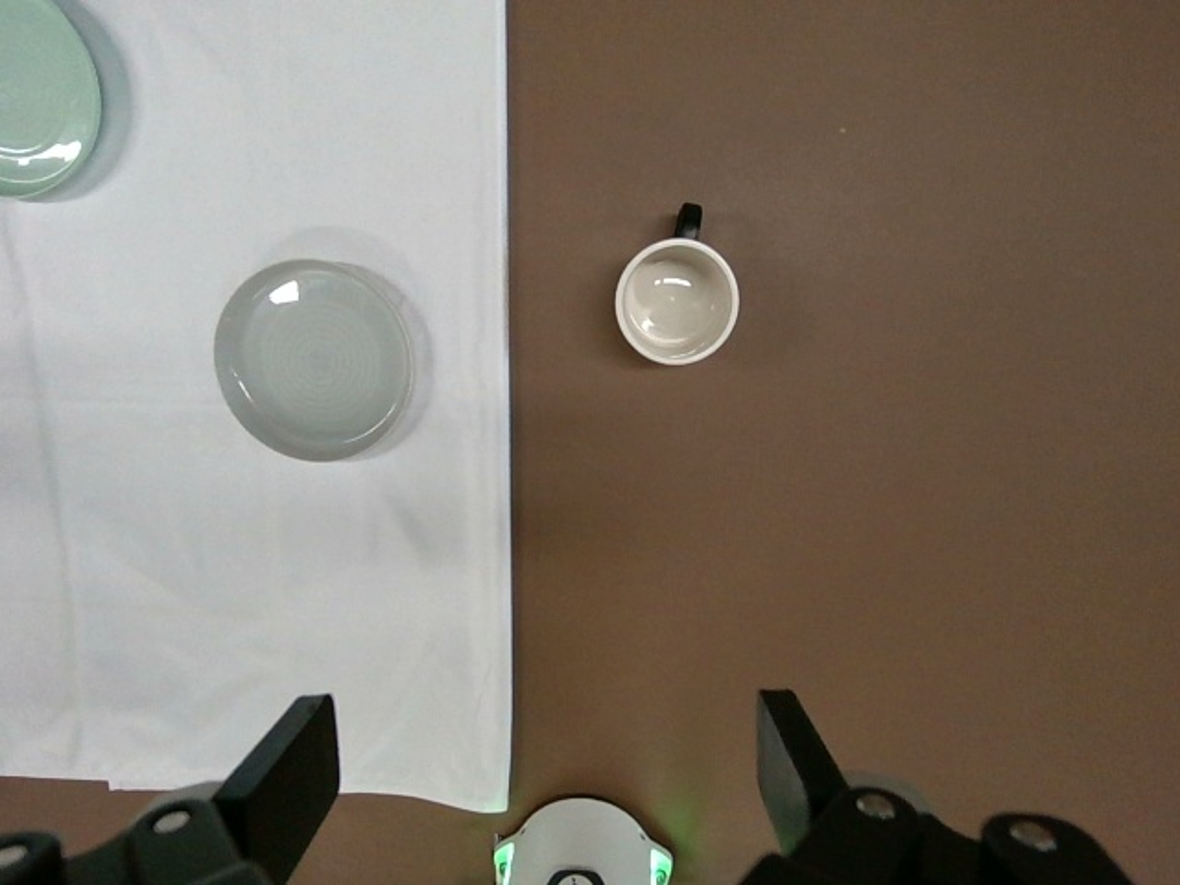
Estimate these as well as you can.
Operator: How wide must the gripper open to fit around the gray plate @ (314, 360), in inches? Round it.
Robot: 7 inches
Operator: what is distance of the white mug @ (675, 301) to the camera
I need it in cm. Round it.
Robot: 63 centimeters
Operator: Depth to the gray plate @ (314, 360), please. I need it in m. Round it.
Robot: 0.66 meters
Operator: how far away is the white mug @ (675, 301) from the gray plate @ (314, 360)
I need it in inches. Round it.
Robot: 13 inches
